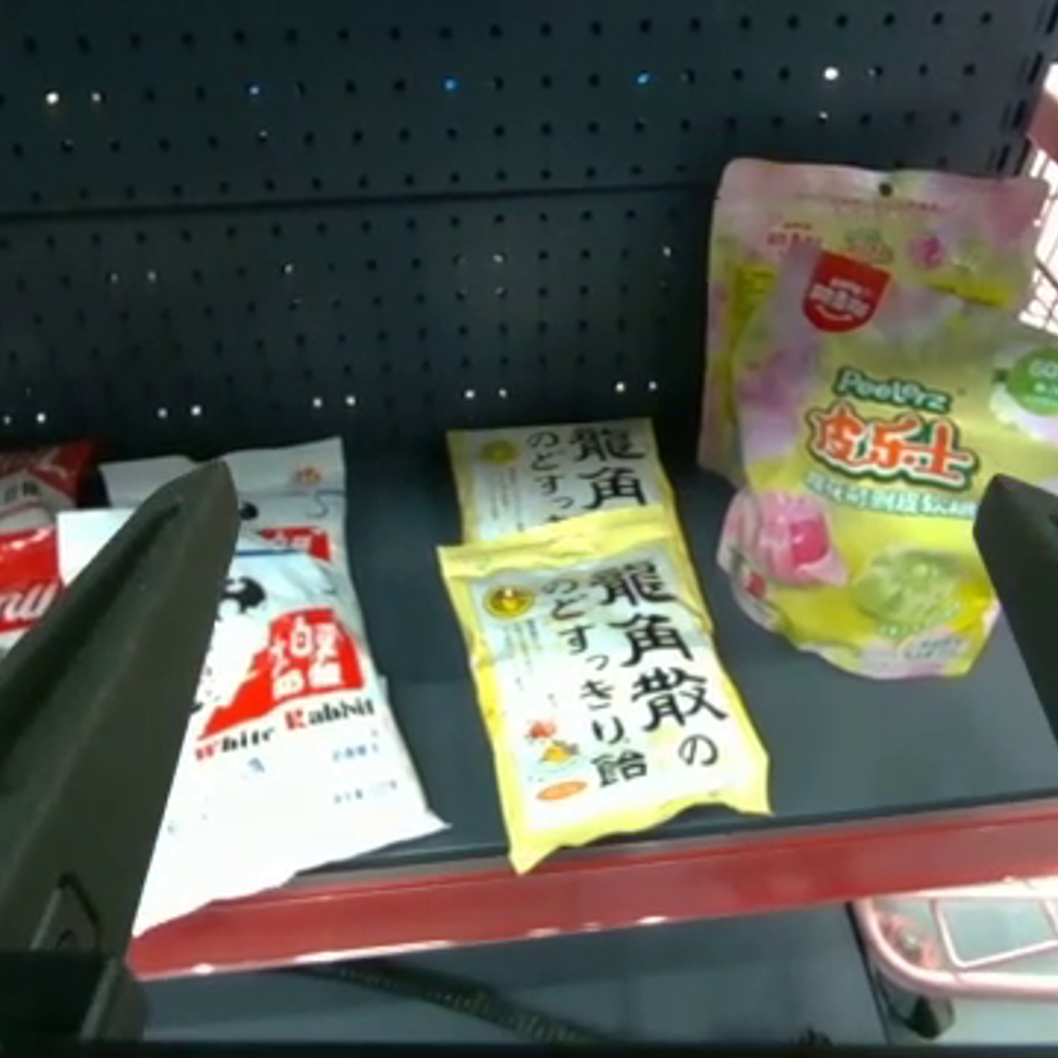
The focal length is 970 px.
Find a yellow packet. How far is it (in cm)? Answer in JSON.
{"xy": [624, 739], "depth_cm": 45.2}
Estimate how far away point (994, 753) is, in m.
0.48
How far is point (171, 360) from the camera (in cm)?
56.1
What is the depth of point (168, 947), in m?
0.43
